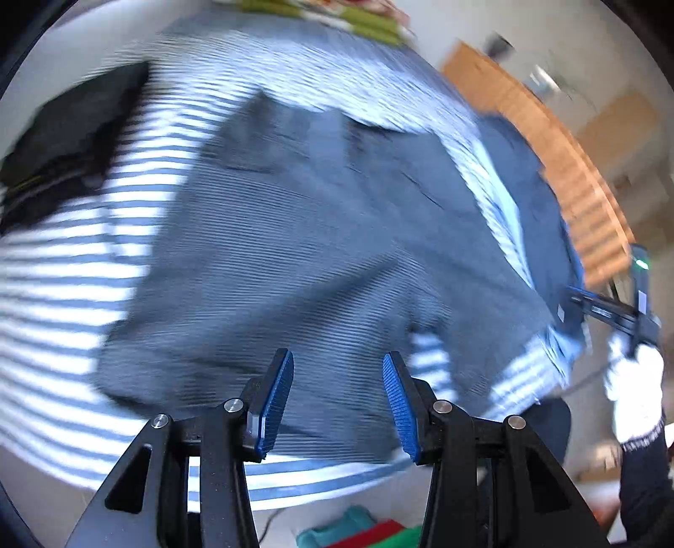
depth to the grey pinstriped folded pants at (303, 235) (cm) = 23.6
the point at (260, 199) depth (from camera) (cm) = 23.7
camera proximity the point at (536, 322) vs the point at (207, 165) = point at (207, 165)
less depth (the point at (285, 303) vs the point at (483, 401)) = point at (285, 303)
